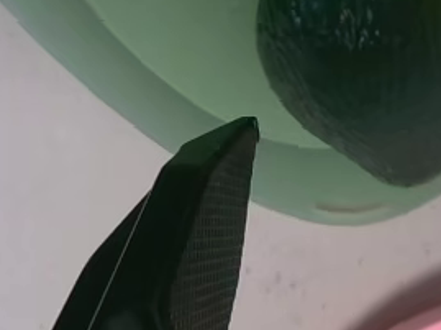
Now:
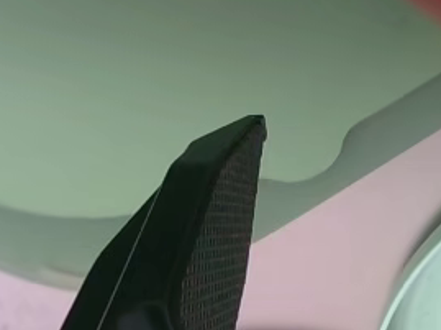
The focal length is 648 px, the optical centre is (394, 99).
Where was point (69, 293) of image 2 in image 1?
[333, 235]
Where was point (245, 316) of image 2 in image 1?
out of view
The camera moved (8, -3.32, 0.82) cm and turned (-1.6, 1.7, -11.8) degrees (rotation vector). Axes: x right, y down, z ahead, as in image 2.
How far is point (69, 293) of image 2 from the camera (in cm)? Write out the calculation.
Match in image 1: (333, 235)
Lens distortion: small
Corrected for the turn = (333, 235) rotated by (1.6, -1.7, 11.8) degrees = (289, 200)
Parallax in x = 289 - 69 = 220 px
Pixels from centre = 289 - 394 = -105 px
Depth = (focal length * move right - pixels from centre * move ahead) / parallax = (648 * 8 - (-105) * 0.82) / 220 = (5184 - (-86.1)) / 220 = 5270.1 / 220 = 24.0 cm
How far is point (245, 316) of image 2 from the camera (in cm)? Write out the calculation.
Match in image 1: out of view, so can't triangulate
Depth: about 26.1 cm
